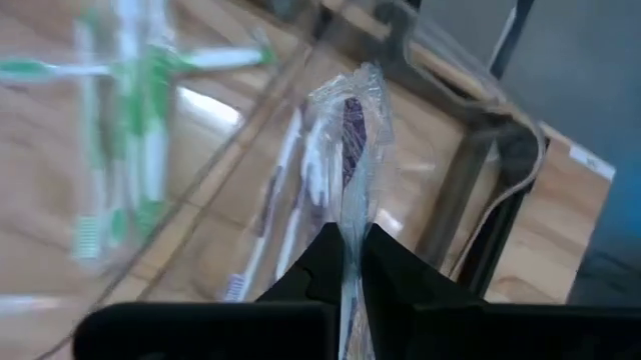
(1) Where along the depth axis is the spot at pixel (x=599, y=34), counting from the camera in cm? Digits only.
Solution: 140.6
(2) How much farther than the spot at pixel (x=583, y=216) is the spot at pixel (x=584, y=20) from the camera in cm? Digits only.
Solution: 104.0
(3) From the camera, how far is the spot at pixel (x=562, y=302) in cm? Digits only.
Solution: 35.9
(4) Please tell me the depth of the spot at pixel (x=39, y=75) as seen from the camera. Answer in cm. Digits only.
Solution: 24.0
